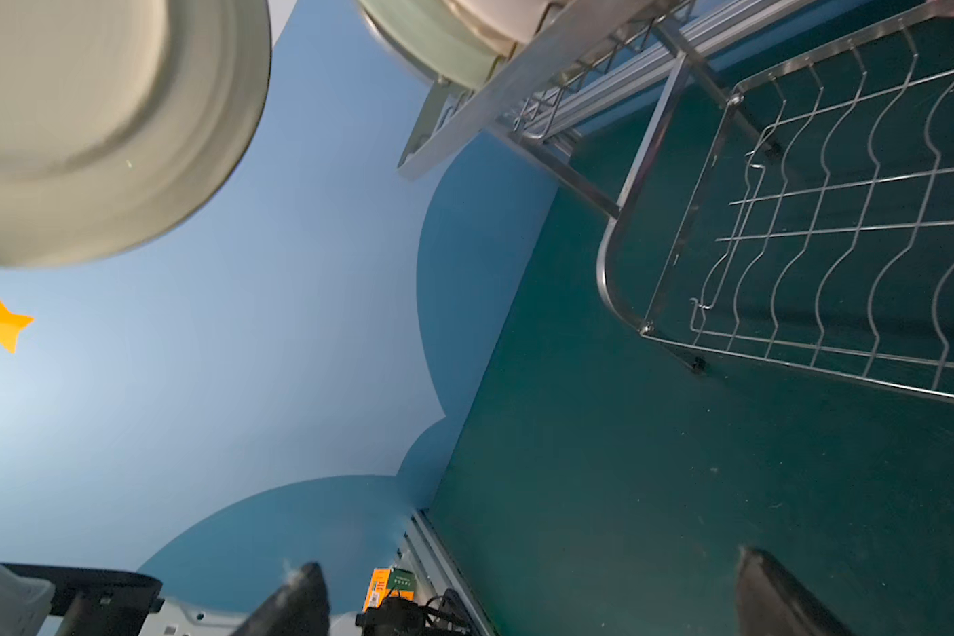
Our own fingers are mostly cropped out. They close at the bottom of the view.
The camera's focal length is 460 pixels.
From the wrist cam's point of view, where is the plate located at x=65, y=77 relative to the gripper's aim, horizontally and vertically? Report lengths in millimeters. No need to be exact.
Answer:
Lining the jaws up with the plate located at x=65, y=77 requires a translation of 179 mm left and 87 mm up.
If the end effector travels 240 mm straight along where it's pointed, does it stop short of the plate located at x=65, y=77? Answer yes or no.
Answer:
no
